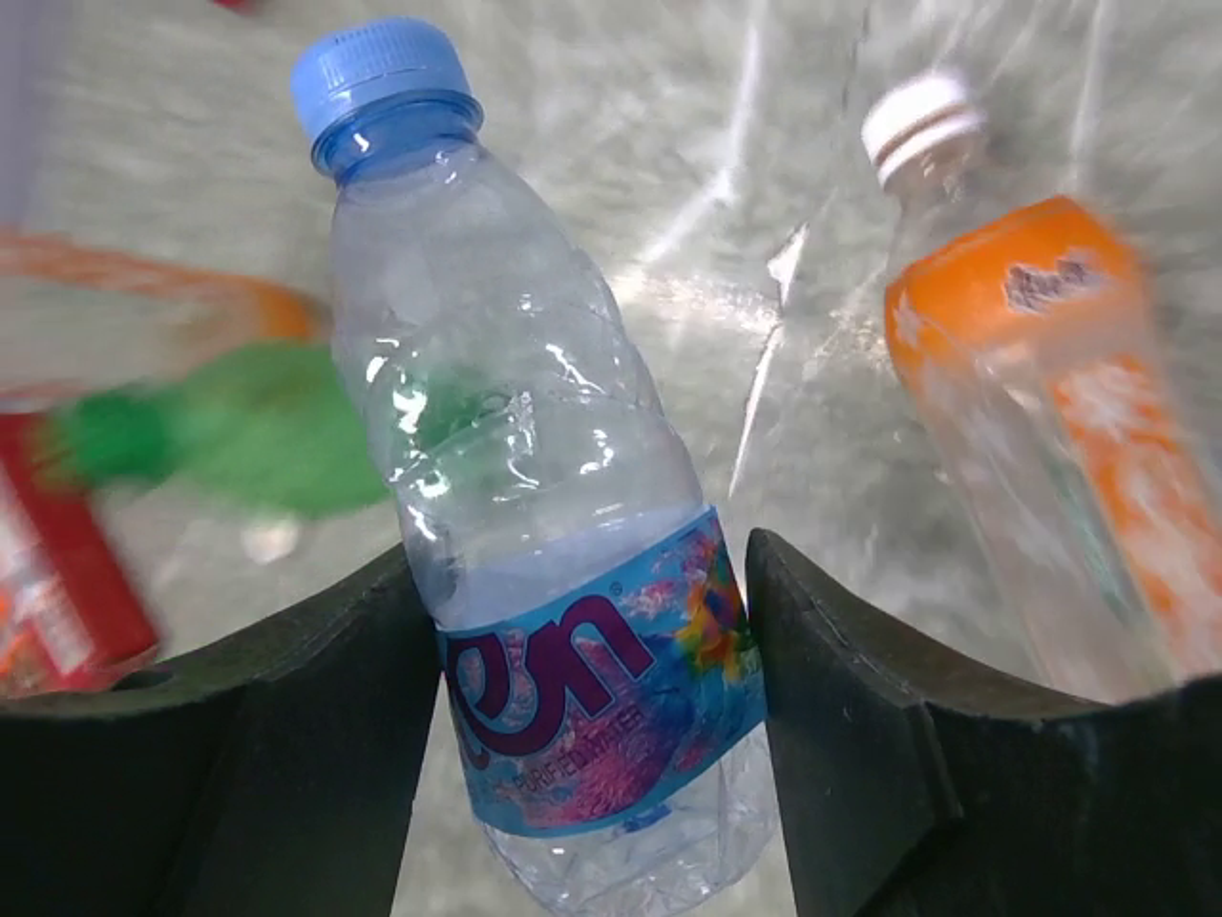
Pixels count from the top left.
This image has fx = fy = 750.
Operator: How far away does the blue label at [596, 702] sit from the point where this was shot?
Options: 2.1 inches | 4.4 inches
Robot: 4.4 inches
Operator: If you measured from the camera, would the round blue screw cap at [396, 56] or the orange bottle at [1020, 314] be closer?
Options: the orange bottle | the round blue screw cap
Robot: the round blue screw cap
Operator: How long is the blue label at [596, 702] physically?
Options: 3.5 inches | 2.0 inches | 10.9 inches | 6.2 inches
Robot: 2.0 inches
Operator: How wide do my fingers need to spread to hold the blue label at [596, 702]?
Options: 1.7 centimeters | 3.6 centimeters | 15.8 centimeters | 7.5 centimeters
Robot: 3.6 centimeters
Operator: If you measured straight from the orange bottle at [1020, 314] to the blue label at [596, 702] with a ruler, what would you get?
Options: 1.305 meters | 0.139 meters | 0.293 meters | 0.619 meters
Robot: 0.139 meters
